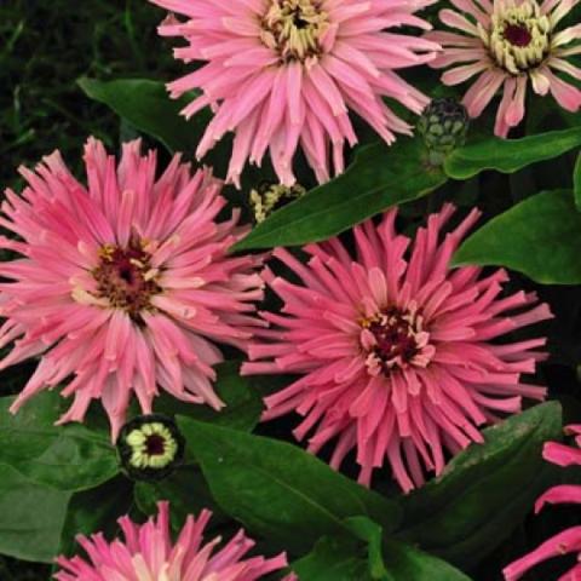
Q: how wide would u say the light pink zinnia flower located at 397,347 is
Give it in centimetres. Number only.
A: 9.6
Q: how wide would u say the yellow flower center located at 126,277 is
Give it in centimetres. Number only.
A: 2.4
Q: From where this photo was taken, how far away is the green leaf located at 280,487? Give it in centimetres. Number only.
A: 69.9
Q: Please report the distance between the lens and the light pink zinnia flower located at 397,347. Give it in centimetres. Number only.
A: 71.5
